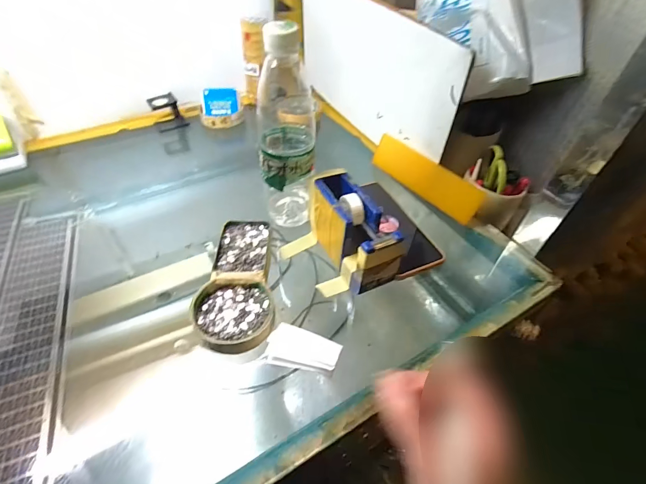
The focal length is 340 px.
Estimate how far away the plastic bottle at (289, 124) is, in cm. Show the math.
Edges: (285, 20), (285, 228)
True size ~ 23.4 cm
Size in the image = 228 - 20 = 208 px
Depth = focal length * true size / size in the image = 340 * 23.4 / 208 = 38.2 cm
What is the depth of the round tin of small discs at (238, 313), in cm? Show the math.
Edges: (190, 315), (275, 315)
True size ~ 8.6 cm
Size in the image = 275 - 190 = 85 px
Depth = focal length * true size / size in the image = 340 * 8.6 / 85 = 34.4 cm
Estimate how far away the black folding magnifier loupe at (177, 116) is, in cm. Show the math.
Edges: (160, 94), (176, 130)
True size ~ 6.8 cm
Size in the image = sqrt((176 - 160)**2 + (130 - 94)**2) = 39 px
Depth = focal length * true size / size in the image = 340 * 6.8 / 39 = 59.3 cm
